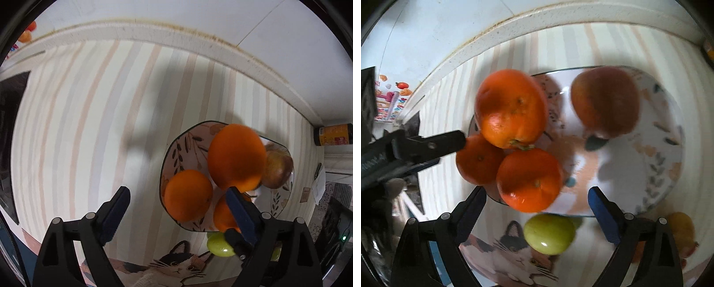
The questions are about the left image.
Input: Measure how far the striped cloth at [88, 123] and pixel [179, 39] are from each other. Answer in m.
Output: 0.196
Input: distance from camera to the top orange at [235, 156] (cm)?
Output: 12.3
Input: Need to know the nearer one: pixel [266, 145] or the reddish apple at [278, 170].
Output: reddish apple at [278, 170]
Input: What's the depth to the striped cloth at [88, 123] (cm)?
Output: 16.5
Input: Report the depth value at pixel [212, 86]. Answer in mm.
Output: 201
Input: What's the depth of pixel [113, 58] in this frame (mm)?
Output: 170
